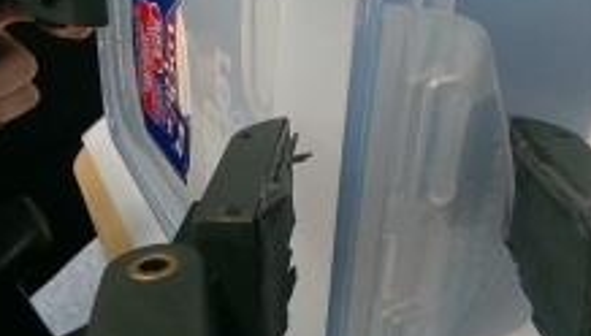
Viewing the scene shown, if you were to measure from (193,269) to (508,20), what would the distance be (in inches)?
2.59

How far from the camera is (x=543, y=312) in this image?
0.09 m

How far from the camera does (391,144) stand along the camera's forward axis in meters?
0.09

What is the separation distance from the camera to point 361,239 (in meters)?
0.10

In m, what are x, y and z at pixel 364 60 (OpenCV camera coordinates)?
(0.010, -0.016, 0.085)

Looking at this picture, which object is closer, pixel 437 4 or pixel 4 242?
pixel 437 4

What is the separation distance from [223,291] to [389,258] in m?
0.03

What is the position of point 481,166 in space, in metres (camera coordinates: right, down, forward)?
(0.032, 0.000, 0.100)

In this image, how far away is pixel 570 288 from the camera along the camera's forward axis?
77 millimetres

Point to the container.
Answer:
(318, 12)

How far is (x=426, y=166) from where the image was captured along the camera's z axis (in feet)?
0.30

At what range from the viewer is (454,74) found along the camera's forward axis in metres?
0.09

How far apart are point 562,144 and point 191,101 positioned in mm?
134

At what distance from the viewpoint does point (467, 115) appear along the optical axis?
3.64 inches

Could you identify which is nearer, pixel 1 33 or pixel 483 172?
pixel 483 172

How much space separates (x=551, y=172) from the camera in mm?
84

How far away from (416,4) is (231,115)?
9.7cm

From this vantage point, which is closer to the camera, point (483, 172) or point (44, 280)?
point (483, 172)
